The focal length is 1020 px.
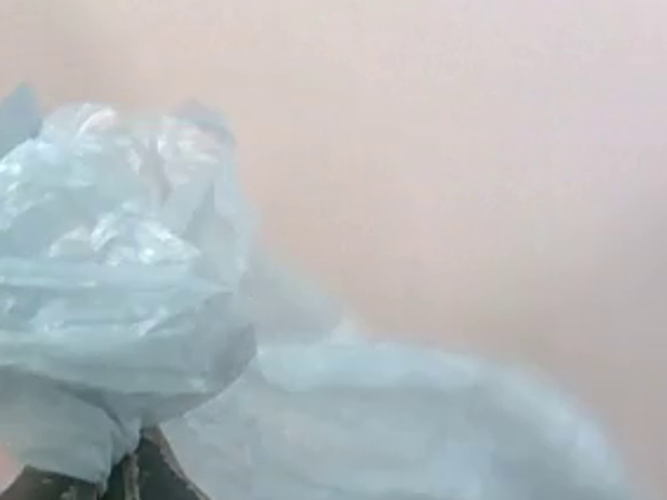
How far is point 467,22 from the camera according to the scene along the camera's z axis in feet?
1.996

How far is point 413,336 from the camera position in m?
0.704

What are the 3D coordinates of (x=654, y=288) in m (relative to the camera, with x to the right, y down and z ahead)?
(0.179, 0.024, 0.638)

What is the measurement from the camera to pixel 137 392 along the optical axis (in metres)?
0.116

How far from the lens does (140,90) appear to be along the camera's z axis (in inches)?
27.32

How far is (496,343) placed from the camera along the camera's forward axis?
686mm

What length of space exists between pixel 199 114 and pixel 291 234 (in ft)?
0.335

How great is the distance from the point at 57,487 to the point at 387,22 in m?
0.549

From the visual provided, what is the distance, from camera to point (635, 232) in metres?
0.628

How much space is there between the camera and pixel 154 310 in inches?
4.47

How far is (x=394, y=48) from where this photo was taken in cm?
62.8

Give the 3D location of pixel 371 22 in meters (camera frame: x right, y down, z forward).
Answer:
(0.019, -0.134, 0.625)

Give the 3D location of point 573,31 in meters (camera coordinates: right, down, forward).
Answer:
(0.124, -0.117, 0.594)

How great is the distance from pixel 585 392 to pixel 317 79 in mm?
258

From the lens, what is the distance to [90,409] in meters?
0.117
